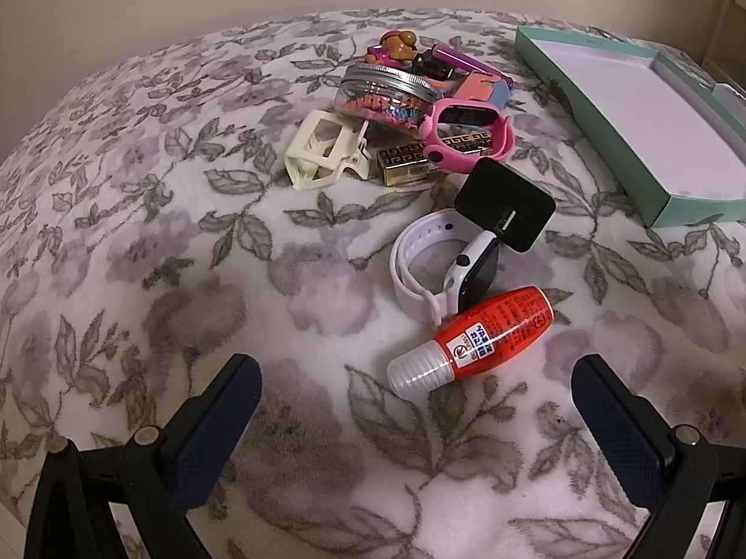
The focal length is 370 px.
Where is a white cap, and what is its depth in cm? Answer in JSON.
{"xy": [424, 368], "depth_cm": 13.9}
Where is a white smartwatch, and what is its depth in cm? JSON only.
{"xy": [470, 275], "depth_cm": 15.1}
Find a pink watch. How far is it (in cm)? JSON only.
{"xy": [447, 111], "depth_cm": 21.2}
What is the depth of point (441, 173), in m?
0.234
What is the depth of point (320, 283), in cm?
18.1
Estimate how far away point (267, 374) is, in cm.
15.0
